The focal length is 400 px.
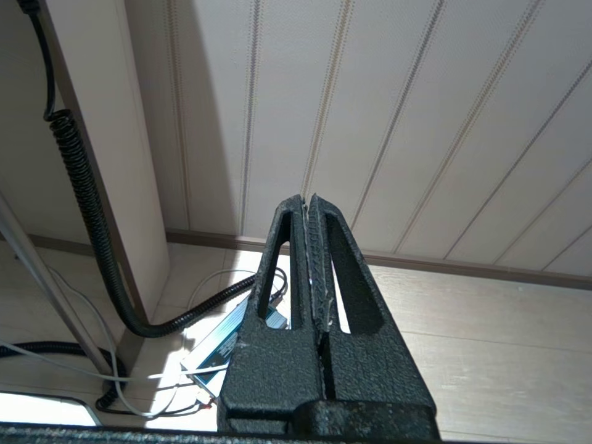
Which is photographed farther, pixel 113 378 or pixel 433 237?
pixel 433 237

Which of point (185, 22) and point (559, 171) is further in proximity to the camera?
point (559, 171)

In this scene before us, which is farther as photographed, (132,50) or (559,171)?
(559,171)

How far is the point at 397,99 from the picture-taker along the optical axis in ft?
1.91

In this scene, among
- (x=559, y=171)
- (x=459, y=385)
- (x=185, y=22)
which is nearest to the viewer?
(x=185, y=22)

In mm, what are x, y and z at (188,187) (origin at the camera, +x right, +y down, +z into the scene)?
(-214, -68, 775)

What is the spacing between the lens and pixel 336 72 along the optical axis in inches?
21.92

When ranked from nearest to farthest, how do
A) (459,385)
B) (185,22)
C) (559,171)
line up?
(185,22) → (559,171) → (459,385)

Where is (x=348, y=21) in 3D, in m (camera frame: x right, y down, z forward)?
(0.065, -0.252, 0.502)

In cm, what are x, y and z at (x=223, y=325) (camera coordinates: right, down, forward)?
(-13.7, 19.3, 73.7)

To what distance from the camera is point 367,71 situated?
55.3 cm

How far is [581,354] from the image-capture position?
2.838 ft

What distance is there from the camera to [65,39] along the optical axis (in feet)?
1.12

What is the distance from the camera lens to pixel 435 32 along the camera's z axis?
0.50 m

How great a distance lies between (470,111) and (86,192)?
0.53 metres

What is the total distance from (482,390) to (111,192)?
768 mm

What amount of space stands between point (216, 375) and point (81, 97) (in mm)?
536

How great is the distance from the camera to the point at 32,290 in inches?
31.25

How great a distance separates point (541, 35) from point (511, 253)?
18.49 inches

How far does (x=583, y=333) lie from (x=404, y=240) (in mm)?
456

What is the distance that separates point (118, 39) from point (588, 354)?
1.05 m

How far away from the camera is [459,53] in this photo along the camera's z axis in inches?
20.54

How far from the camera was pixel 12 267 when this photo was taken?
820 millimetres
